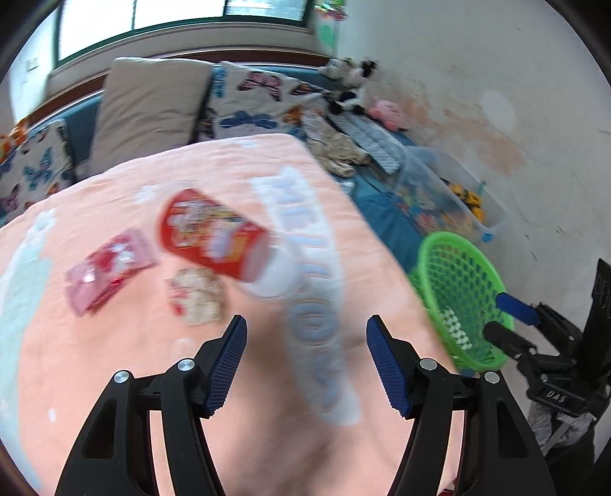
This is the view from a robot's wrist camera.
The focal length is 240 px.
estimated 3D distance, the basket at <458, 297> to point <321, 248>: 37.4 centimeters
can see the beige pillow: Yes
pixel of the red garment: Not visible
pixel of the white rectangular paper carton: Not in the image
